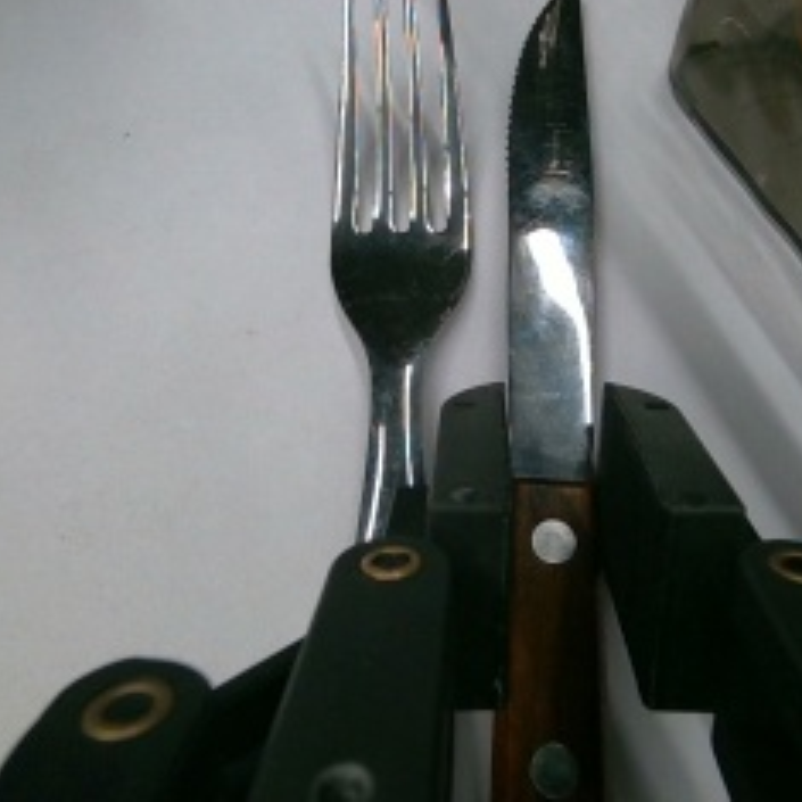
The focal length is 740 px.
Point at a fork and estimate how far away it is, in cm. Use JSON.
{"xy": [401, 226], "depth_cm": 13.1}
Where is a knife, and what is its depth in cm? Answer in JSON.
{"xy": [544, 725], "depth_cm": 7.7}
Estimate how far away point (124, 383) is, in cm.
11.9
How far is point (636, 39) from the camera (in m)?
0.150
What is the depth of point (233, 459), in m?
0.114
